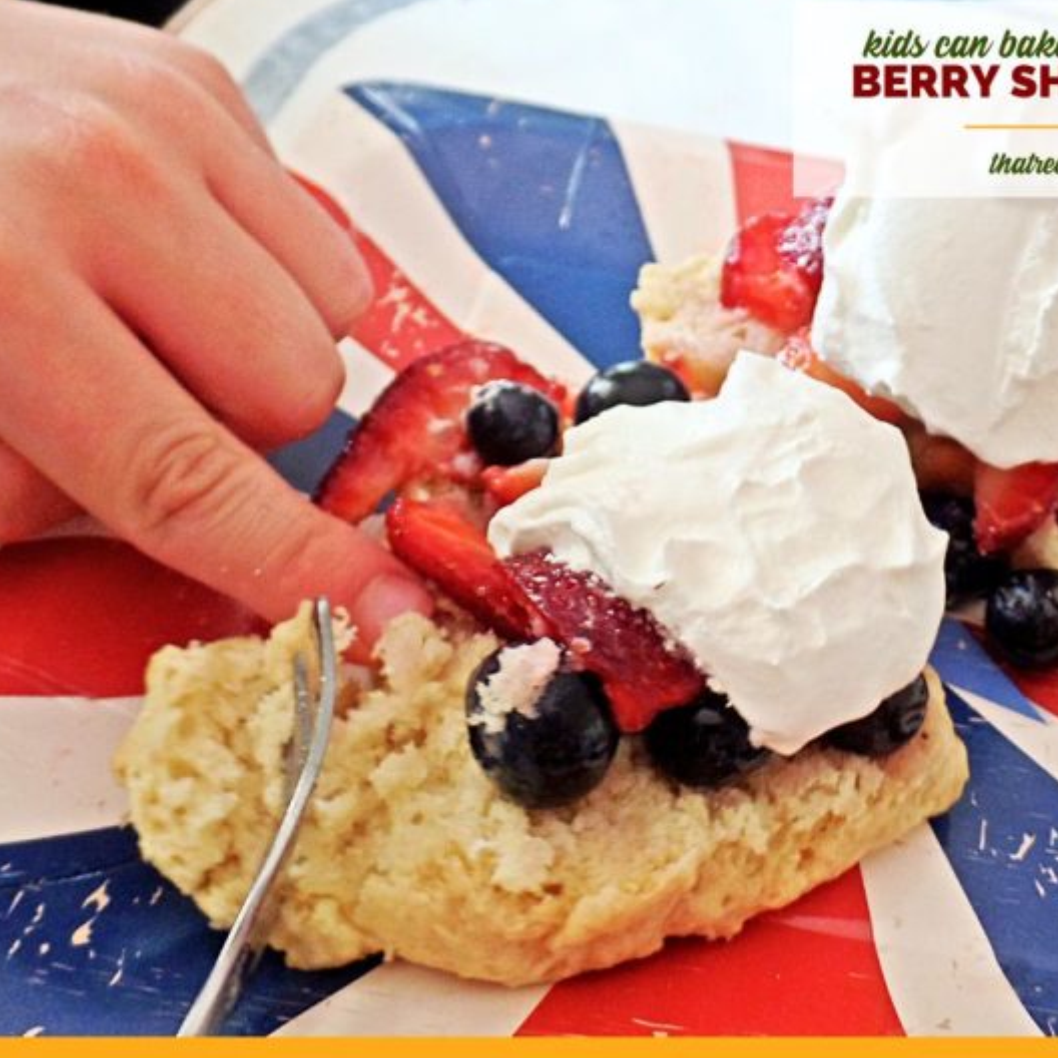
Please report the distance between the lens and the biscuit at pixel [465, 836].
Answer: 20 cm
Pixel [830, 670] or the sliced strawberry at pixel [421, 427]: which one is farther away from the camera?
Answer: The sliced strawberry at pixel [421, 427]
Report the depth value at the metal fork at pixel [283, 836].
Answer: 19 cm
